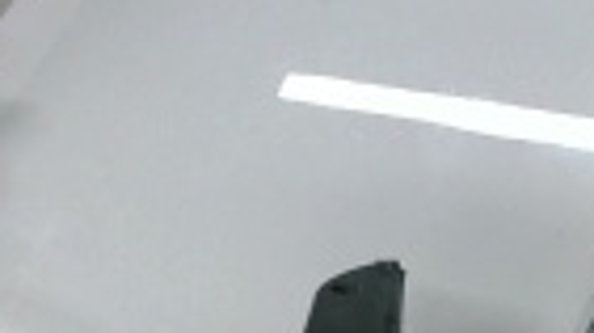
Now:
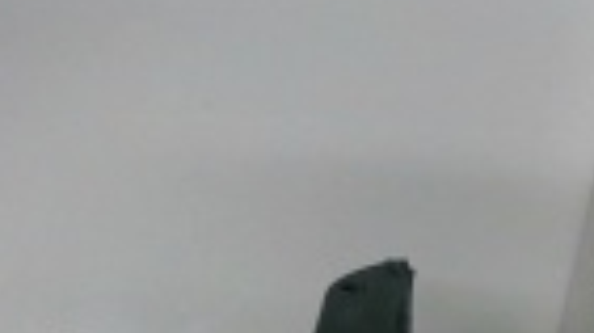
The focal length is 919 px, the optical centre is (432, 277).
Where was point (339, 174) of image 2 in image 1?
out of view
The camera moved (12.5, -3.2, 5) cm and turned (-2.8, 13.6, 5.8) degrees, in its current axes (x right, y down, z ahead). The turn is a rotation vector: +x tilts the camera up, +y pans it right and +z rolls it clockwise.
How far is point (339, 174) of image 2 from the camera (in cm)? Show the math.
In image 1: out of view, so can't triangulate
Depth by eye ≈ 14.4 cm
